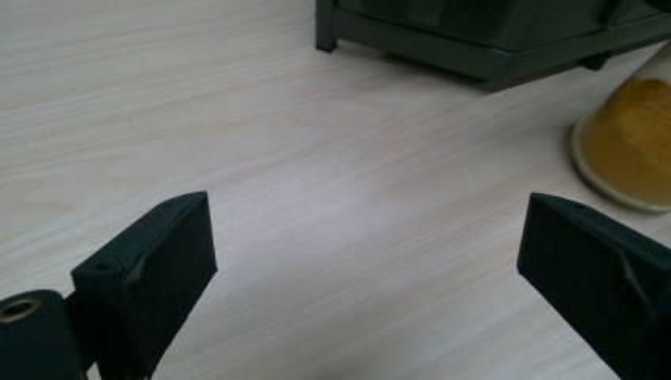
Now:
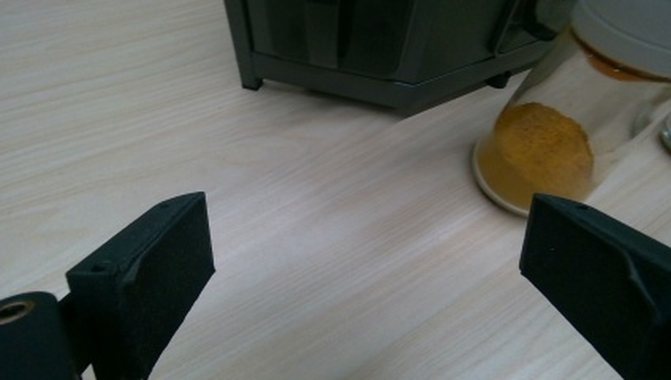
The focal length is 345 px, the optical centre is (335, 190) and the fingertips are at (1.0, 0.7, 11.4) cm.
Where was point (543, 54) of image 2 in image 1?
[657, 33]
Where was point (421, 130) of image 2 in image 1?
[510, 107]
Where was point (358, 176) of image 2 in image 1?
[443, 148]
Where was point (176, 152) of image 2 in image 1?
[248, 108]
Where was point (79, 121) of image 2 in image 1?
[149, 69]
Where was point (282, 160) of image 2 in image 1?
[360, 125]
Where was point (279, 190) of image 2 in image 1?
[357, 156]
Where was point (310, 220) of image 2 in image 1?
[391, 191]
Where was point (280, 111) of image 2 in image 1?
[356, 75]
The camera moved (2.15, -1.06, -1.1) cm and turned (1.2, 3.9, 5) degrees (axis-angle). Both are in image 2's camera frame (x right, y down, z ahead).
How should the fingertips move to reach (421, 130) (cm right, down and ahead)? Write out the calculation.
Same point in image 1: (510, 107)
Lens distortion: small
With the camera's turn undone = (510, 107) rotated by (-1.2, -3.9, -5) degrees = (473, 104)
Disparity in x = 473 - 421 = 52 px
Pixels from centre = 473 - 335 = 138 px
Depth = (focal length * move right - pixels from centre * move ahead) / disparity = (345 * 2.15 - 138 * (-1.1)) / 52 = (741.75 - (-151.8)) / 52 = 893.55 / 52 = 17.2 cm
Right of the camera = (x - centre x) * depth / focal length = (421 - 335) * 17.2 / 345 = 4.3 cm
Down from the camera = (y - centre y) * depth / focal length = (130 - 190) * 17.2 / 345 = -3.0 cm
Offset = (right, down, depth) - fingertips = (4.3, -3.0, 17.2) - (1.0, 0.7, 11.4) = (3.3, -3.7, 5.8) cm
Would closing now pinch that exact spot? no
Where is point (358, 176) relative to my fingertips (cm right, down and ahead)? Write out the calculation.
Same point in image 1: (443, 148)
Lens distortion: small
With the camera's turn undone = (443, 148) rotated by (-1.2, -3.9, -5) degrees = (414, 148)
Disparity in x = 414 - 358 = 56 px
Pixels from centre = 414 - 335 = 79 px
Depth = (focal length * move right - pixels from centre * move ahead) / disparity = (345 * 2.15 - 79 * (-1.1)) / 56 = (741.75 - (-86.9)) / 56 = 828.65 / 56 = 14.8 cm
Right of the camera = (x - centre x) * depth / focal length = (358 - 335) * 14.8 / 345 = 1.0 cm
Down from the camera = (y - centre y) * depth / focal length = (176 - 190) * 14.8 / 345 = -0.6 cm
Offset = (right, down, depth) - fingertips = (1.0, -0.6, 14.8) - (1.0, 0.7, 11.4) = (0.0, -1.3, 3.4) cm
Would closing now pinch that exact spot? no
